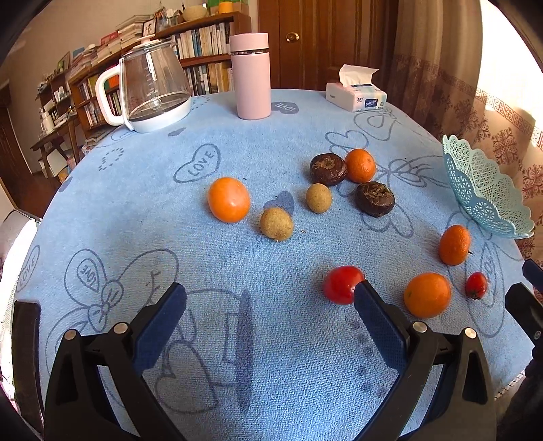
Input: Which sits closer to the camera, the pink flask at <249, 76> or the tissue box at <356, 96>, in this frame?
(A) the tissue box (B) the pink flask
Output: B
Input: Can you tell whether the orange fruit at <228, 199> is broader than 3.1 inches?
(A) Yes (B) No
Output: B
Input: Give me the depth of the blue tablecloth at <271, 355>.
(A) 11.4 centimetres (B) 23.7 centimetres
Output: A
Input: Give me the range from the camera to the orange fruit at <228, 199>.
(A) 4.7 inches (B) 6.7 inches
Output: B
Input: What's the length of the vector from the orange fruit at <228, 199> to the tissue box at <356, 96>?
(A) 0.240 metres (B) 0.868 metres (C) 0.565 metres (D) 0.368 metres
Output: D
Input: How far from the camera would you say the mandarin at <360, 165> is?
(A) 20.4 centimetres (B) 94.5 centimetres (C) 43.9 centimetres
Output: A
